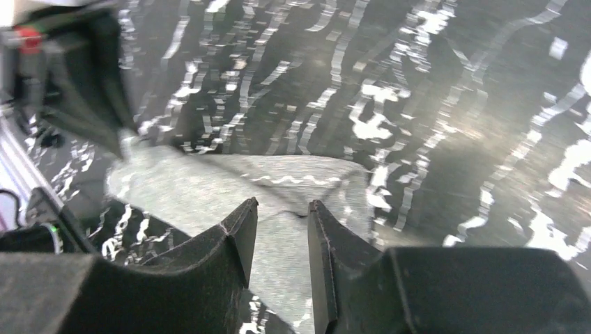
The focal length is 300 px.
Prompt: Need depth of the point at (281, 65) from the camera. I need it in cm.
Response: Its depth is about 26 centimeters.

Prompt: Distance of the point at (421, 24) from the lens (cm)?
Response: Depth: 20 centimeters.

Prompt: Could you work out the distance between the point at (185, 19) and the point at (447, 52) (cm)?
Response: Roughly 25 centimeters in a straight line.

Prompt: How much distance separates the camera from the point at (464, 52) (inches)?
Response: The depth is 8 inches.

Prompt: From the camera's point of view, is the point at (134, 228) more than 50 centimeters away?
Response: nope

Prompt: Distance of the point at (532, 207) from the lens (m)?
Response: The camera is 0.18 meters from the point at (532, 207).

